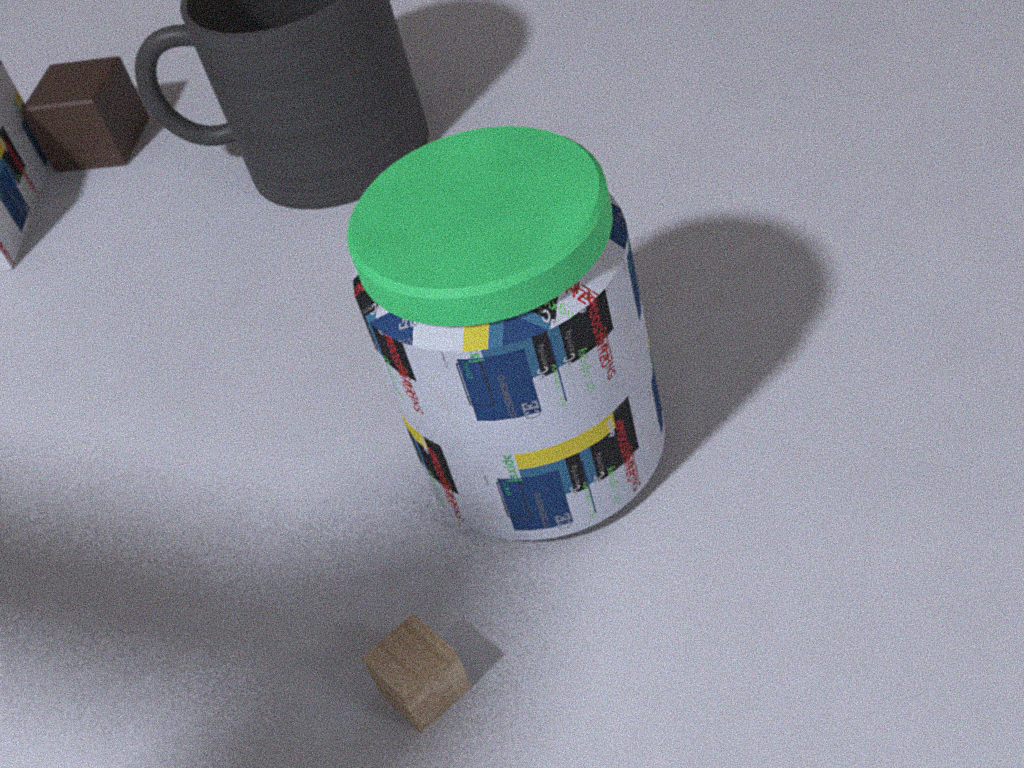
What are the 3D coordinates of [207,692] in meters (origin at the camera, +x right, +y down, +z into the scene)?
(-0.102, 0.104, 0.447)

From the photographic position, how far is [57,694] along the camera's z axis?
46.0 cm

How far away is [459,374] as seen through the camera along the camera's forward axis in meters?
0.400

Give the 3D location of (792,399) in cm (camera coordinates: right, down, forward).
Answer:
(10.2, 0.6, 48.3)

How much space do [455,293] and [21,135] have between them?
391 mm

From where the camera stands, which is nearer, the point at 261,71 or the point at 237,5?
the point at 261,71

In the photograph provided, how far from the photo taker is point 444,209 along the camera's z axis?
40.8 centimetres

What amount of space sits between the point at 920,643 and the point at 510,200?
0.602 feet

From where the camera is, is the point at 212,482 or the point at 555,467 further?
the point at 212,482

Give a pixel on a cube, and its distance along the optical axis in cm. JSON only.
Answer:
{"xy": [86, 114], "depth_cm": 66.6}

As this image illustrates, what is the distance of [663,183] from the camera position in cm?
58.6

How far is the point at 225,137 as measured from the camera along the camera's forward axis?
0.644 meters

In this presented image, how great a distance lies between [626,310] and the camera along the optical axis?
16.34 inches

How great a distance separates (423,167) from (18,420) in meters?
0.244

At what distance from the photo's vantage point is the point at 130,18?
0.804 metres

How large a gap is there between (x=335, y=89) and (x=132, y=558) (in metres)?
0.223

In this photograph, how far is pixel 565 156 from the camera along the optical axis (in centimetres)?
41.4

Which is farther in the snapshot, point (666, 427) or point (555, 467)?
point (666, 427)

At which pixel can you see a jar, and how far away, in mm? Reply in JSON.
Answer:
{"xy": [510, 329], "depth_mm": 390}
